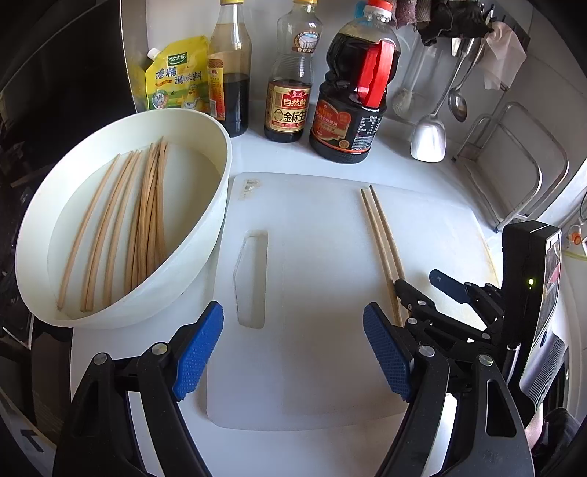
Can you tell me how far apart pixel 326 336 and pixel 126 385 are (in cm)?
15.5

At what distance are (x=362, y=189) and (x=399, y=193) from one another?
0.203 ft

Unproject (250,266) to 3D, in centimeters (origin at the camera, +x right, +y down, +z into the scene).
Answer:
(-4.0, 2.0, 20.5)

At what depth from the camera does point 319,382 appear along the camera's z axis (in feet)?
0.515

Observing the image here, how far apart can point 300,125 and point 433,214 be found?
23.9 centimetres

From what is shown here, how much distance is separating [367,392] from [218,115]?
38.9 centimetres

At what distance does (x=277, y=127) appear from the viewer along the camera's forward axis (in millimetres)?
307

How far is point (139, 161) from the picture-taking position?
0.795 ft

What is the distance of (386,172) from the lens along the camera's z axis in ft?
1.085

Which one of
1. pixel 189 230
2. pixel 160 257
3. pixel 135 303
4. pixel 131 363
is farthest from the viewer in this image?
pixel 189 230

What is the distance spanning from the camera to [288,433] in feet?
0.437

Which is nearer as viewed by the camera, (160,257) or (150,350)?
(150,350)

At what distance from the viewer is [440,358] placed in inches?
2.43

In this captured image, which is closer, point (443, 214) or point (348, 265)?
point (348, 265)

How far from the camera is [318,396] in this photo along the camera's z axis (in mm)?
151

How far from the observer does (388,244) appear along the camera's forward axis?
0.760ft

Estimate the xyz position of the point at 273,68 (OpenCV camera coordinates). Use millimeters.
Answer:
(-28, -245, 239)

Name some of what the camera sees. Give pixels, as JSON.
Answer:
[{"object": "dark glossy appliance", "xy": [66, 92]}]
